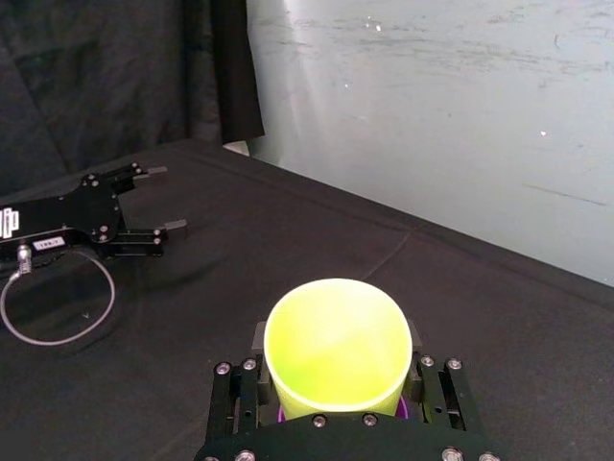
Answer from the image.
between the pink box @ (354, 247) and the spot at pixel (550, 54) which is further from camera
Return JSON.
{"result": null}
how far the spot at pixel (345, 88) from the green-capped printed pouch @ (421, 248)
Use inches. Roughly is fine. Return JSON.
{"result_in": null}
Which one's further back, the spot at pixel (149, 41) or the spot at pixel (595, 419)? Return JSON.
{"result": "spot at pixel (149, 41)"}
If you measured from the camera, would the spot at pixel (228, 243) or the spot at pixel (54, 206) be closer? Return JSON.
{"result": "spot at pixel (54, 206)"}
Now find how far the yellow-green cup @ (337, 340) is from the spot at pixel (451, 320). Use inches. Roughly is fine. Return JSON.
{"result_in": 8}
